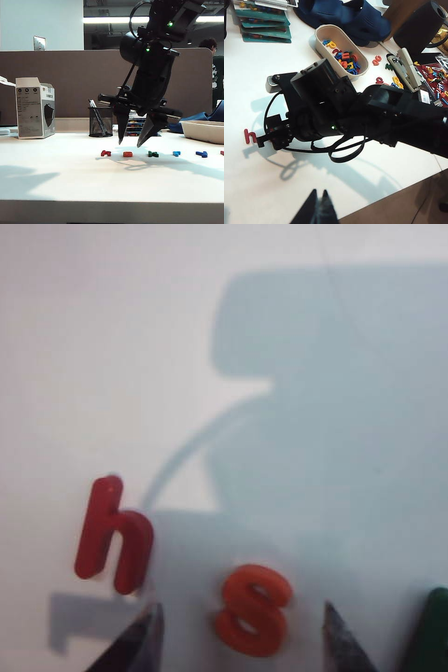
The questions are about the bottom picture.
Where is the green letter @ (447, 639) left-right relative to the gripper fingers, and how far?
5.1 cm right

